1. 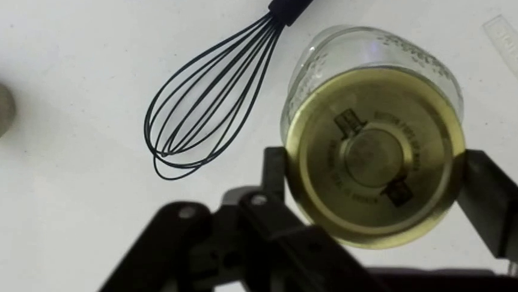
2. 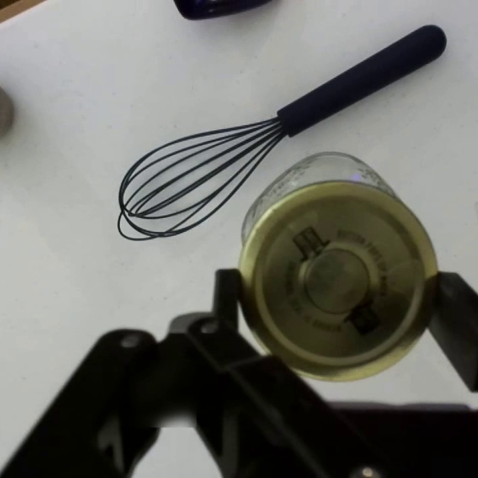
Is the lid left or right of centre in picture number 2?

right

